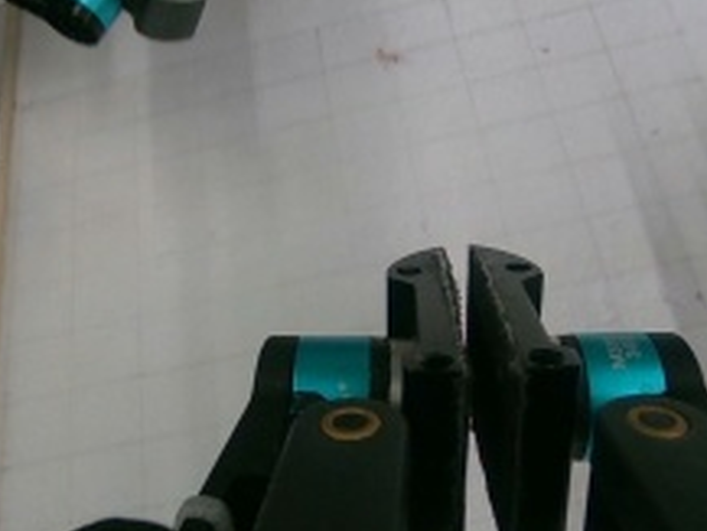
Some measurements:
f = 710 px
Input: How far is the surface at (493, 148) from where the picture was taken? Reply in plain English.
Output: The depth at the surface at (493, 148) is 9.0 inches.
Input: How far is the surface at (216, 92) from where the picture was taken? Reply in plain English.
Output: The depth at the surface at (216, 92) is 10.3 inches.
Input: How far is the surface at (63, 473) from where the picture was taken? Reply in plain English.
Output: The depth at the surface at (63, 473) is 8.4 inches.
